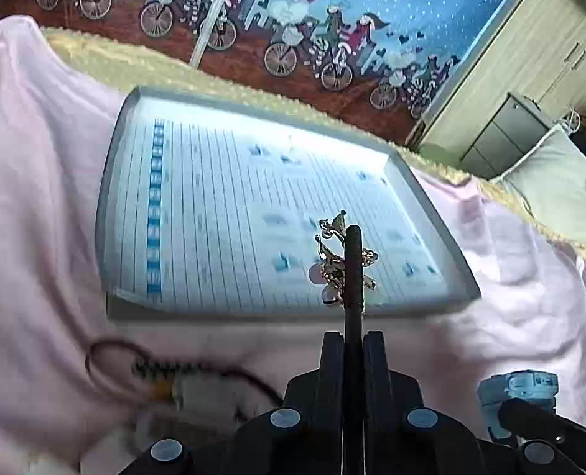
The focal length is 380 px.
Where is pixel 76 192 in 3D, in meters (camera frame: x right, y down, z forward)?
(-0.166, -0.034, 0.256)

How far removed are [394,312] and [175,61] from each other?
1.514ft

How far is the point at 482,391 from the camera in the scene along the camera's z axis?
0.636 feet

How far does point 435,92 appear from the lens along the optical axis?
1.153 m

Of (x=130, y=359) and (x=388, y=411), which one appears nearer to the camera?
(x=388, y=411)

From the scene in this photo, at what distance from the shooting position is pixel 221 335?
24.9 cm

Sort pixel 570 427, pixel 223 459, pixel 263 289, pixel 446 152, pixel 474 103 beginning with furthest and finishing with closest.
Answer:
pixel 446 152 > pixel 474 103 > pixel 263 289 > pixel 570 427 > pixel 223 459

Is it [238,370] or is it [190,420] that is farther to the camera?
[238,370]

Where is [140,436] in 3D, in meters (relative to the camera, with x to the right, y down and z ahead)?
(-0.080, 0.098, 0.162)

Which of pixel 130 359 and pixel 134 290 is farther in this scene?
pixel 134 290

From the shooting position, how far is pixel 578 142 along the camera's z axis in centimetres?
90.1

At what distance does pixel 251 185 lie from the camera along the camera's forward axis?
1.198 feet

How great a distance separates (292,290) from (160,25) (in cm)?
89.3

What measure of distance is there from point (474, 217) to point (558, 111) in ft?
3.922

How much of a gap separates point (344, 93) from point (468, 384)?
3.149ft

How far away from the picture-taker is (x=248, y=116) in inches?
16.11

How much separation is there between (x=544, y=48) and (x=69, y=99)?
1.411m

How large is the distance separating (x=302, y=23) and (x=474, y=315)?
0.849 metres

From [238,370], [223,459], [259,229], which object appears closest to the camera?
[223,459]

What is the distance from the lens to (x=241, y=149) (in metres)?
0.394

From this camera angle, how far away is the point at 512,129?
1146 mm

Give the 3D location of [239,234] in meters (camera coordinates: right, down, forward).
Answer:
(-0.045, -0.003, 0.319)

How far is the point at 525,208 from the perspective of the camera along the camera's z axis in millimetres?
803
